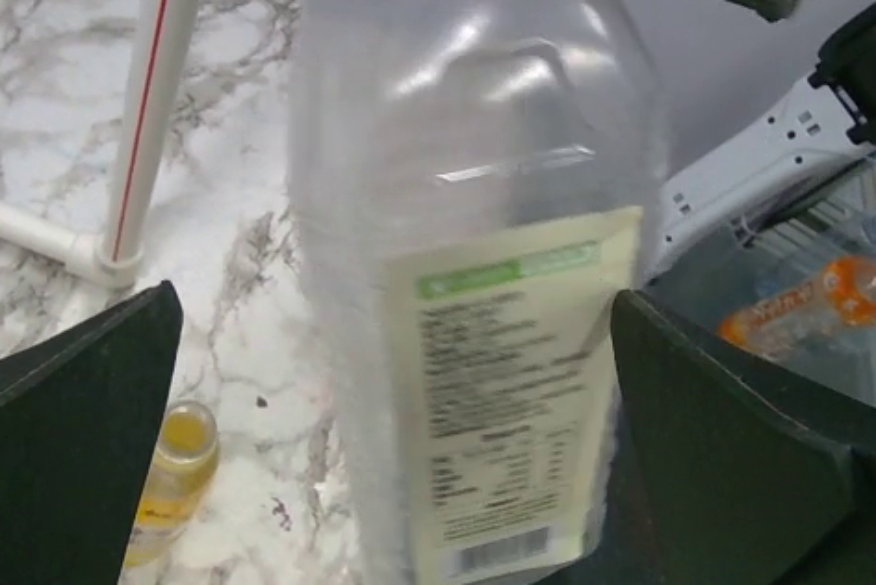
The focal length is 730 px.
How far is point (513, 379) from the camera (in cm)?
15.3
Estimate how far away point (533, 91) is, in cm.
12.2
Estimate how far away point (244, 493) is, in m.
0.52
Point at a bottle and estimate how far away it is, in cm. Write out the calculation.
Pixel: (852, 292)
Endpoints: (812, 276), (838, 329)
Size in the image = √((838 - 812)² + (329 - 276)²) = 59 px
Actual size ≈ 5.5 cm
Distance from the camera = focal length · actual size / size in the image = 730 · 5.5 / 59 = 68.1 cm
